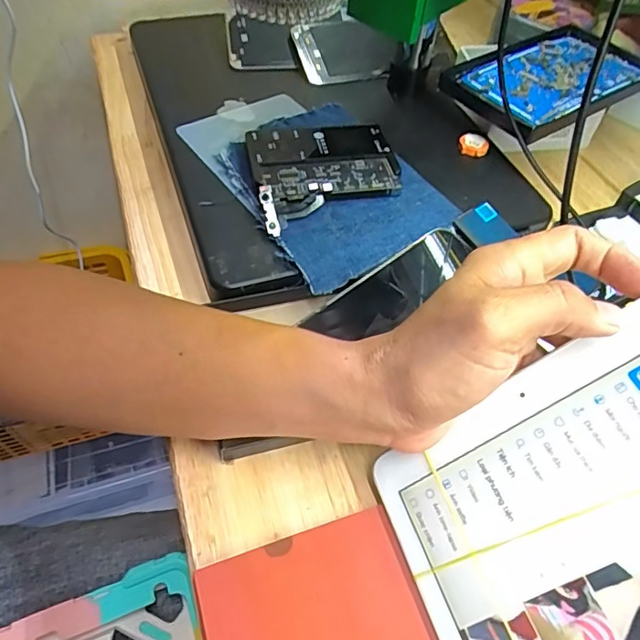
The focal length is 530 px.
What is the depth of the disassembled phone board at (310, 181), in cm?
38.0
